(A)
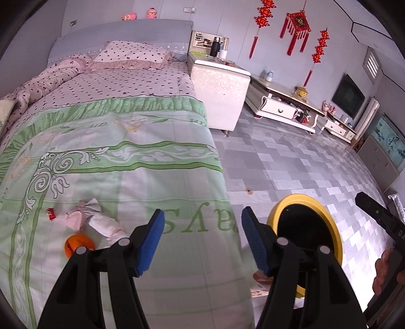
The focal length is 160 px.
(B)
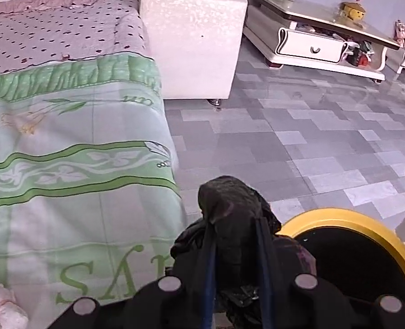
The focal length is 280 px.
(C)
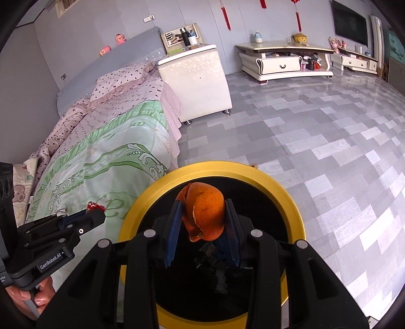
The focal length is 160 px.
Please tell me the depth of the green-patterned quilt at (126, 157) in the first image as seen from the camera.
355 millimetres
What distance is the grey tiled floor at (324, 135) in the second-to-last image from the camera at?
1373 millimetres
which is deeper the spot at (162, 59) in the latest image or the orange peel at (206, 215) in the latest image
the spot at (162, 59) in the latest image
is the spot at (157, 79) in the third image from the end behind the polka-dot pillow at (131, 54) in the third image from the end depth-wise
no
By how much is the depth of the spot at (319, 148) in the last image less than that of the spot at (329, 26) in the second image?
906 millimetres
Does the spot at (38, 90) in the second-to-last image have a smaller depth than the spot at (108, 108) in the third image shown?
yes
